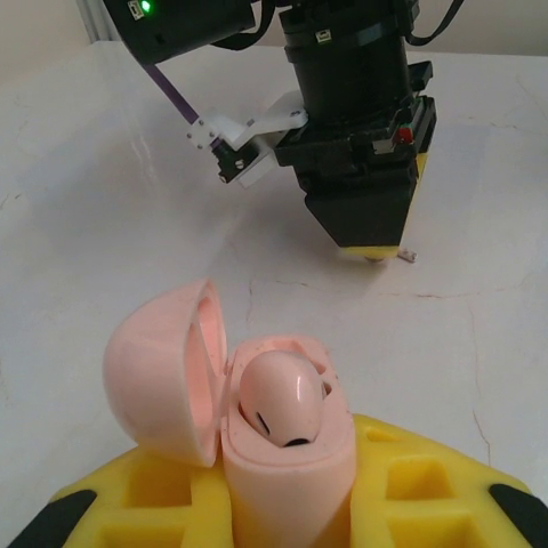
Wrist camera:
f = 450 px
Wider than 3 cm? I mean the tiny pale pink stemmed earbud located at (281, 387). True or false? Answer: false
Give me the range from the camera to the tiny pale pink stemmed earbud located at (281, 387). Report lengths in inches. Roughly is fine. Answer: 3 in.
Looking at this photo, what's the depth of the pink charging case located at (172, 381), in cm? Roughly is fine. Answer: It's 6 cm away.
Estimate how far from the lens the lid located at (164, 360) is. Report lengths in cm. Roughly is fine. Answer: About 6 cm.
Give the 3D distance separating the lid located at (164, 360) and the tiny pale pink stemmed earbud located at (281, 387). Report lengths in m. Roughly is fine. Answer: Looks like 0.02 m.
